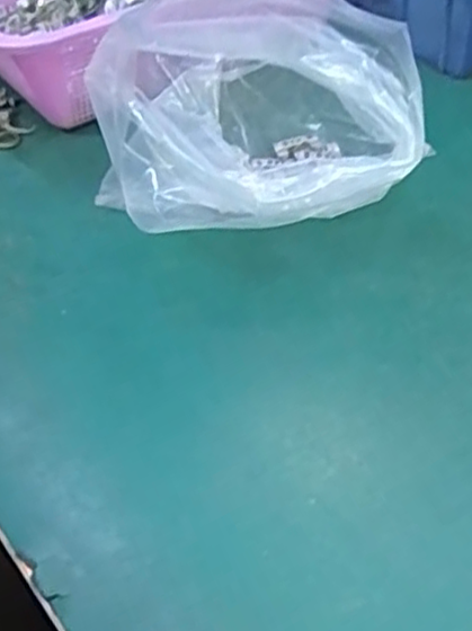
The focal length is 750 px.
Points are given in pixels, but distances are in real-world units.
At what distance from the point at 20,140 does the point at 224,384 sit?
0.270 m

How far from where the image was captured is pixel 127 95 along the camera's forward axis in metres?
0.410

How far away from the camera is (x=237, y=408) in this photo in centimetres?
34.6

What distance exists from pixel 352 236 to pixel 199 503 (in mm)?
190

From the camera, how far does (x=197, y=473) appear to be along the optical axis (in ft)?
1.056

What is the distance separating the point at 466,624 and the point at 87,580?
0.469 ft

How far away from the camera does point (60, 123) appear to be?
1.728 ft

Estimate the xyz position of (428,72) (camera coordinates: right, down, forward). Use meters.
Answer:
(0.143, -0.181, 0.549)

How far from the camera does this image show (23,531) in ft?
1.009

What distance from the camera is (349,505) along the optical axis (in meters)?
0.306

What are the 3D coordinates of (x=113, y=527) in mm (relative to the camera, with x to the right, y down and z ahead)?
(-50, 87, 307)

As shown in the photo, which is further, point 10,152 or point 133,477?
point 10,152

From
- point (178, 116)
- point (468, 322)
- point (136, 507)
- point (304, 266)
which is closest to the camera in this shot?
point (136, 507)

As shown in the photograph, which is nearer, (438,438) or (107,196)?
(438,438)

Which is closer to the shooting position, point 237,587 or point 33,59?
point 237,587

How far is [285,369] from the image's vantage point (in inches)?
14.13

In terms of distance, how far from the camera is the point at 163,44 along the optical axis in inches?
16.74

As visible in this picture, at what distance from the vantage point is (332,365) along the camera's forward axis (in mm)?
360

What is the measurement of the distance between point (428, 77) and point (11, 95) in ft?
1.013

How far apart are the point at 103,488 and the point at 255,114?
282 millimetres

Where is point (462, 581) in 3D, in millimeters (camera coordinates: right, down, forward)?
(85, 100, 277)

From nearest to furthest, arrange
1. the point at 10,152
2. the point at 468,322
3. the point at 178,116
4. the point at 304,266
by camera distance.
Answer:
the point at 468,322 < the point at 304,266 < the point at 178,116 < the point at 10,152

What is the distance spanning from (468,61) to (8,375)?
397 mm
